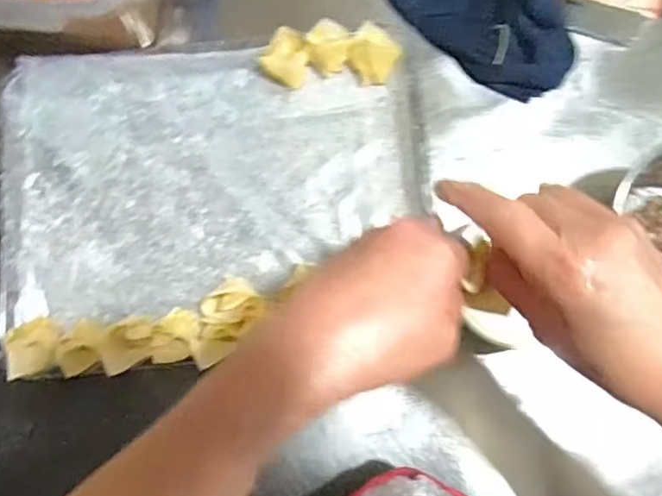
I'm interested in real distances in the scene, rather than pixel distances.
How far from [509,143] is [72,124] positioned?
400mm

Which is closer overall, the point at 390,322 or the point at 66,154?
the point at 390,322

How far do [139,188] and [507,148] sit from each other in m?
0.338

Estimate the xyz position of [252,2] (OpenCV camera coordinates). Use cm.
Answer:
(-8.1, -25.5, 61.4)

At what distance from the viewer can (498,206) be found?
267 mm

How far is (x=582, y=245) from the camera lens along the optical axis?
246mm

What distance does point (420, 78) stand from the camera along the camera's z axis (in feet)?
1.702

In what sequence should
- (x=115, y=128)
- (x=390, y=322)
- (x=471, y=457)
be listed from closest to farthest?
(x=390, y=322) → (x=471, y=457) → (x=115, y=128)

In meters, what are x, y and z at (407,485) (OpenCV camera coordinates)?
(0.055, 0.170, 0.418)

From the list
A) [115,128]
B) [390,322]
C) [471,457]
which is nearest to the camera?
[390,322]

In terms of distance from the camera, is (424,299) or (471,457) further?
(471,457)

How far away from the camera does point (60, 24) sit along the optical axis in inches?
18.67

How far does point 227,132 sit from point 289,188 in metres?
0.079

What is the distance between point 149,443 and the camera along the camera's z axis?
27.1 centimetres

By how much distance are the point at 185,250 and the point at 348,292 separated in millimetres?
303

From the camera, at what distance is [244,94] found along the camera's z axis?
0.544 m

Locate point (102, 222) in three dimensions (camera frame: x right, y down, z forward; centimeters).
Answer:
(-20.7, -2.3, 53.7)

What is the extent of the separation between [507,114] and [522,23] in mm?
76

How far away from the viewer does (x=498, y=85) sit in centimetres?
51.9

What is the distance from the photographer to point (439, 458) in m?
0.484

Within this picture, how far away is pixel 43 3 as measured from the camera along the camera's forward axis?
46.2cm

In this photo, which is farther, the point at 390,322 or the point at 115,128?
the point at 115,128

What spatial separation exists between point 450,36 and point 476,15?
27 mm
